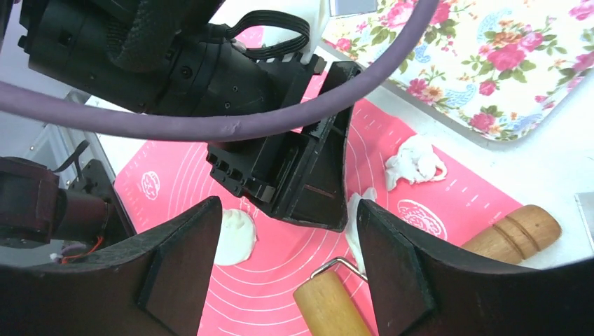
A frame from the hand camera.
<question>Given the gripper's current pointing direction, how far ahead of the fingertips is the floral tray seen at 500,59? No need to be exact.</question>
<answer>It's 15 cm.</answer>
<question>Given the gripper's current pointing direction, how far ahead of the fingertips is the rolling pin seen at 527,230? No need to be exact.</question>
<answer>It's 1 cm.</answer>
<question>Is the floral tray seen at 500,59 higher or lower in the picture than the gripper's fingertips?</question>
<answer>In the picture, the floral tray seen at 500,59 appears higher than the gripper's fingertips.</answer>
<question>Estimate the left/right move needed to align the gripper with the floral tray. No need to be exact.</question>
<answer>Should be 18 cm to the right.</answer>
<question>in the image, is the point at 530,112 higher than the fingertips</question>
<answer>Yes.</answer>
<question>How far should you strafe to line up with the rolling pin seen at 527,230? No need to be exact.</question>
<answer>15 cm to the right, more or less.</answer>
